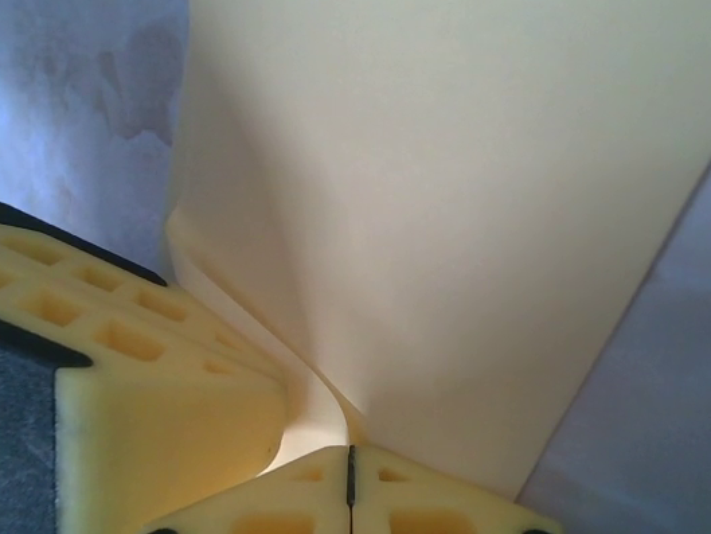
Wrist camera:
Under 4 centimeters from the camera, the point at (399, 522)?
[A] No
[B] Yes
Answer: [A] No
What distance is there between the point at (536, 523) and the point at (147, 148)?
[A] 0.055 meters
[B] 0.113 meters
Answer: [B] 0.113 meters
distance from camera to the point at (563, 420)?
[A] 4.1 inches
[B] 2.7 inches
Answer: [B] 2.7 inches
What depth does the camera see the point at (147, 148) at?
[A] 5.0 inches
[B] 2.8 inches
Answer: [A] 5.0 inches
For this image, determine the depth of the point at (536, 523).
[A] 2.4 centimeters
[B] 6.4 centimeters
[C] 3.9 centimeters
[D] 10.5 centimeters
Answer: [B] 6.4 centimeters
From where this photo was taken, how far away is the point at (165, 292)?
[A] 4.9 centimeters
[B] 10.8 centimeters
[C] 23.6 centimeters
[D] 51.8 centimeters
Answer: [B] 10.8 centimeters
